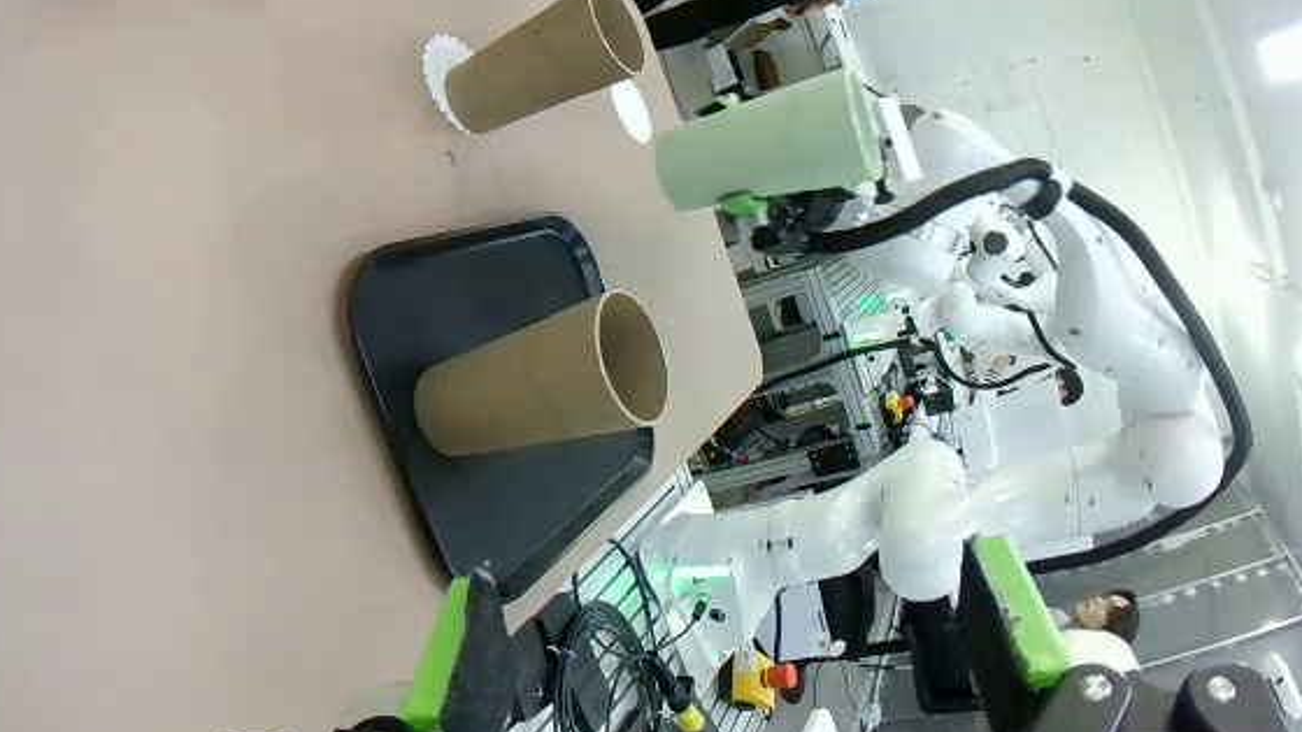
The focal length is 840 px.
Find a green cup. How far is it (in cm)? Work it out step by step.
Position in the image: (810, 135)
Opposite edges: (753, 103), (783, 193)
Size in pixels = √((783 - 753)² + (193 - 103)²) = 95 px
Real size ≈ 7.3 cm
Distance from the camera = focal length × real size / size in pixels = 840 × 7.3 / 95 = 64.5 cm
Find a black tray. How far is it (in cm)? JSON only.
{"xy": [428, 298], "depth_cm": 60.1}
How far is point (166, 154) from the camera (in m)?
0.417
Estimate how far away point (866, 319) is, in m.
2.812
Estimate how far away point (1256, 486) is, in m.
4.652
